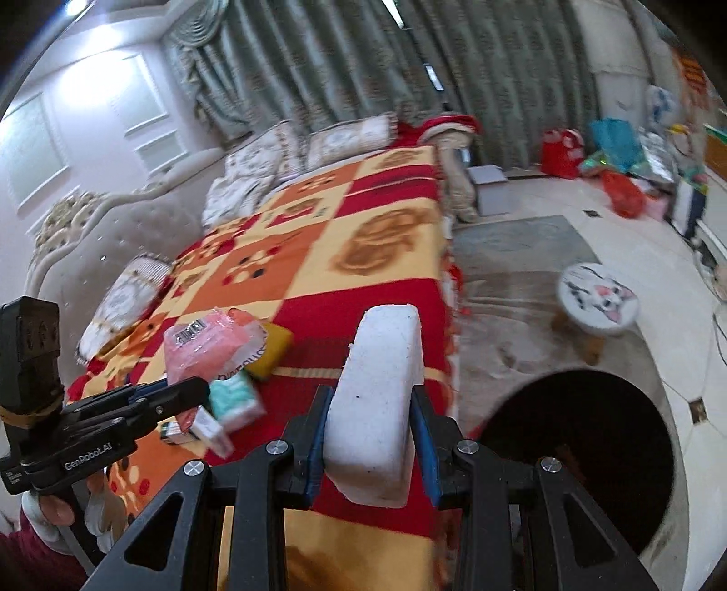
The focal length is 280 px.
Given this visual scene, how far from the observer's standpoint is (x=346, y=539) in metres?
0.17

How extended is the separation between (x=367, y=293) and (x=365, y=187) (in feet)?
1.48

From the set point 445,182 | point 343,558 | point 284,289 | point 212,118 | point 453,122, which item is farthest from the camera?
point 212,118

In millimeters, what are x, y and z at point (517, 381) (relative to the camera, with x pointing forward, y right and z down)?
(685, 420, 160)

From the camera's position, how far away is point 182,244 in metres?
1.39

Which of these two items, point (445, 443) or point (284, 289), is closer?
point (445, 443)

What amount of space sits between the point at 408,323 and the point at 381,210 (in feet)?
1.50

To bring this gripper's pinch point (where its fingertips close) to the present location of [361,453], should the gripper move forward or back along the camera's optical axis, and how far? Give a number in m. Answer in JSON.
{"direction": "back", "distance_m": 0.046}

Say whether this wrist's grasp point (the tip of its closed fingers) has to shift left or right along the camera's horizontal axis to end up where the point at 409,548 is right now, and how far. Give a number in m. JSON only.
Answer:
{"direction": "right", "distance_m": 0.030}

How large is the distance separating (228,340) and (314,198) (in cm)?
71.4

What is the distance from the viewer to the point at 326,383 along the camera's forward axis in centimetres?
27.9

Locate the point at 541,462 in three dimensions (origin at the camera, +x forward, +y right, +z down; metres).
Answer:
(0.064, 0.052, 0.041)

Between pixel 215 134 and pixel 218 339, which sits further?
pixel 215 134

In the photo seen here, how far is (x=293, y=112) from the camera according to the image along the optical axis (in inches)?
60.52

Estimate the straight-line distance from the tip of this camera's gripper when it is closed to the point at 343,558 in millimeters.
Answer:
141

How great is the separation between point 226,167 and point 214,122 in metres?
0.53

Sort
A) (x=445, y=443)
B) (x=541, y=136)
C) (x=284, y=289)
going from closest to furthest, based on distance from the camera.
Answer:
(x=445, y=443) → (x=284, y=289) → (x=541, y=136)

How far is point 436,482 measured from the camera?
67 millimetres

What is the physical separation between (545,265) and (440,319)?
0.92m

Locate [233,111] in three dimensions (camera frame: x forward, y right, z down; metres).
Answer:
(1.579, -1.052, -1.691)

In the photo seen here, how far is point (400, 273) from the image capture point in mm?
362

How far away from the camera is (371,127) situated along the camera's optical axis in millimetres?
1357

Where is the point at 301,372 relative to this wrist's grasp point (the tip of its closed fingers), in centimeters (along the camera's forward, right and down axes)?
(17.2, -7.2, 1.8)

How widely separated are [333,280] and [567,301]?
614 millimetres

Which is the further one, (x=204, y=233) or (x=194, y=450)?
(x=204, y=233)

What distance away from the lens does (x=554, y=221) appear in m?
1.09

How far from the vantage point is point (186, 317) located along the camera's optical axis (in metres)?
0.54
